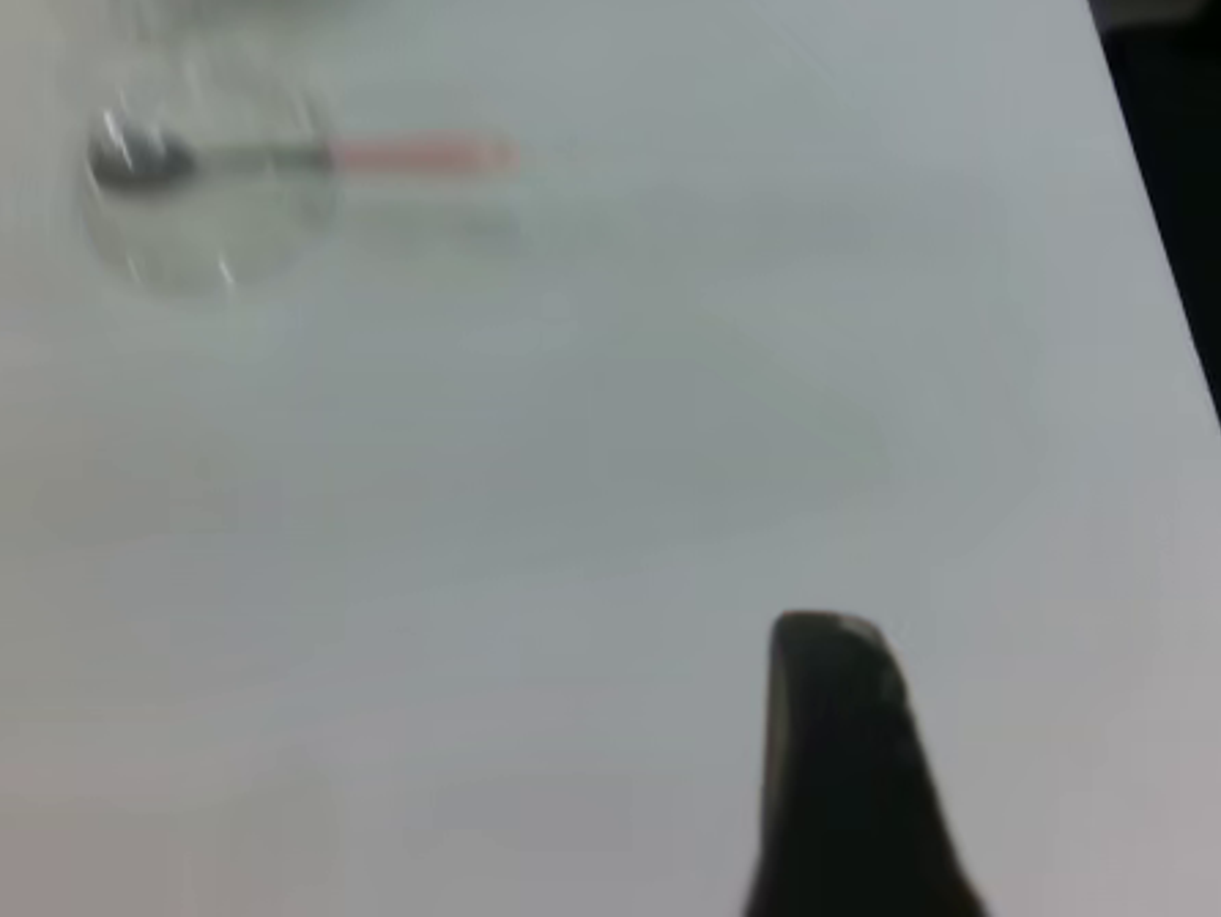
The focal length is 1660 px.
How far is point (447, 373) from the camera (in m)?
0.519
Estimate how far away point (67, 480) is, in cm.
50.1
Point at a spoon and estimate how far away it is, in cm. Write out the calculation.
Position in the image: (132, 157)
Endpoints: (88, 157), (510, 157)
Apparent span = 510 − 88 = 422 px
Real span ≈ 13.9 cm
Depth = focal length × real span / apparent span = 1660 × 13.9 / 422 = 54.7 cm
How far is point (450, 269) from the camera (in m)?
0.537
